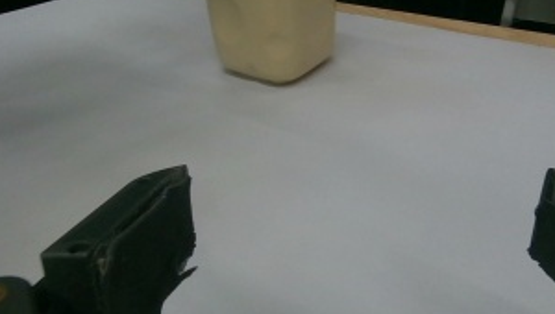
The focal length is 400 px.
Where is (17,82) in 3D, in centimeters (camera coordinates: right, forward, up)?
(-22.2, 37.2, 6.4)

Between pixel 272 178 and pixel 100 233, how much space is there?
0.546ft

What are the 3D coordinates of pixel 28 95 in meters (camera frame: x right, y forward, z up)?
(-0.200, 0.350, 0.050)

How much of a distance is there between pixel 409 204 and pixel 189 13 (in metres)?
0.40

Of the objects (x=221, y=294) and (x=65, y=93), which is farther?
(x=65, y=93)

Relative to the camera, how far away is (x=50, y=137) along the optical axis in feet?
0.96

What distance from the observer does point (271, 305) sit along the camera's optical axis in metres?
0.17

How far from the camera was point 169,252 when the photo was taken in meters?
0.08

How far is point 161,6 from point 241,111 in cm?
30.8

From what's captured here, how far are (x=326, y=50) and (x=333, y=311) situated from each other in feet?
0.77

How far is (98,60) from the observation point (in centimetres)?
40.1

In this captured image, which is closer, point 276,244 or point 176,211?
point 176,211

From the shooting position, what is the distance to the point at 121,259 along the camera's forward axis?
0.224 ft

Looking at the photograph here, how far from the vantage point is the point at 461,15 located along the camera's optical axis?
1.58m

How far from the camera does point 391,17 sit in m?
0.49

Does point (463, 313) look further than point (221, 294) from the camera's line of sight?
No

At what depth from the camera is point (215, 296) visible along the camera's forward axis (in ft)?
0.56
